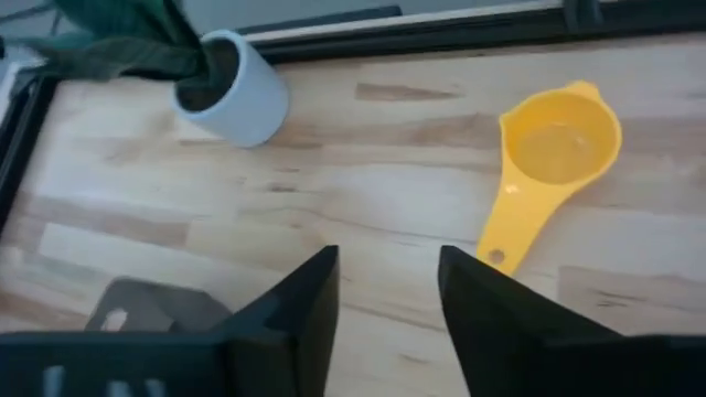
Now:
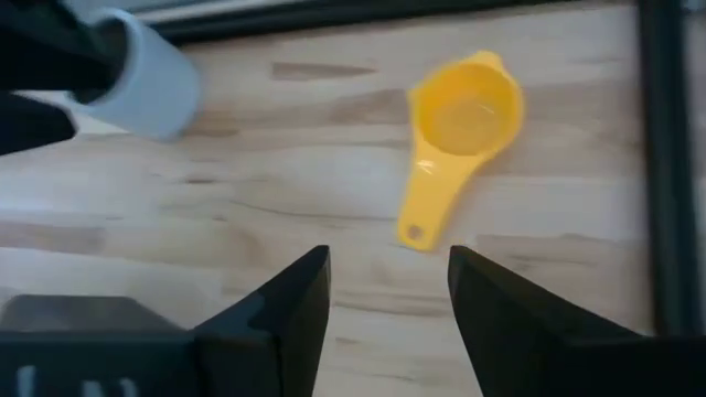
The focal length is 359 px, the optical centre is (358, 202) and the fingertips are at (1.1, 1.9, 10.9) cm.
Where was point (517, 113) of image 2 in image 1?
[613, 145]
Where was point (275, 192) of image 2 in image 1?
[354, 206]
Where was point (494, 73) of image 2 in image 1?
[591, 103]
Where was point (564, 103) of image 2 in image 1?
[664, 137]
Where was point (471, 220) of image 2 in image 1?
[557, 249]
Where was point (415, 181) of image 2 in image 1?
[501, 205]
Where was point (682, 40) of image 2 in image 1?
out of view
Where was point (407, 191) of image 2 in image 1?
[493, 215]
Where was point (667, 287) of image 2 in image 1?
out of view
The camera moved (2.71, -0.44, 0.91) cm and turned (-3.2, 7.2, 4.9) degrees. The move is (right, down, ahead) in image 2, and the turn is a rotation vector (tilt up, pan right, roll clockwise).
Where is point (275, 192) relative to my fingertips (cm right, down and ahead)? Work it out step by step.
Match in image 1: (354, 206)
Lens distortion: small
With the camera's turn undone = (354, 206) rotated by (3.2, -7.2, -4.9) degrees = (308, 188)
Parallax in x = 308 - 275 = 33 px
Pixels from centre = 308 - 358 = -50 px
Depth = (focal length * move right - pixels from centre * move ahead) / parallax = (359 * 2.71 - (-50) * 0.91) / 33 = (972.89 - (-45.5)) / 33 = 1018.39 / 33 = 30.9 cm
Right of the camera = (x - centre x) * depth / focal length = (275 - 358) * 30.9 / 359 = -7.1 cm
Down from the camera = (y - centre y) * depth / focal length = (192 - 202) * 30.9 / 359 = -0.9 cm
Offset = (right, down, depth) - fingertips = (-7.1, -0.9, 30.9) - (1.1, 1.9, 10.9) = (-8.2, -2.8, 20.0) cm
Between the fingers? no
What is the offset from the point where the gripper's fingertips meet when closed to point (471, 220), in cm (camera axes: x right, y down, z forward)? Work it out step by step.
Match in image 1: (557, 249)
Lens distortion: small
With the camera's turn undone = (557, 249) rotated by (3.2, -7.2, -4.9) degrees = (503, 212)
Parallax in x = 503 - 471 = 32 px
Pixels from centre = 503 - 358 = 145 px
Depth = (focal length * move right - pixels from centre * move ahead) / parallax = (359 * 2.71 - 145 * 0.91) / 32 = (972.89 - 131.95) / 32 = 840.94 / 32 = 26.3 cm
Right of the camera = (x - centre x) * depth / focal length = (471 - 358) * 26.3 / 359 = 8.3 cm
Down from the camera = (y - centre y) * depth / focal length = (220 - 202) * 26.3 / 359 = 1.3 cm
Offset = (right, down, depth) - fingertips = (8.3, 1.3, 26.3) - (1.1, 1.9, 10.9) = (7.2, -0.6, 15.4) cm
Between the fingers? no
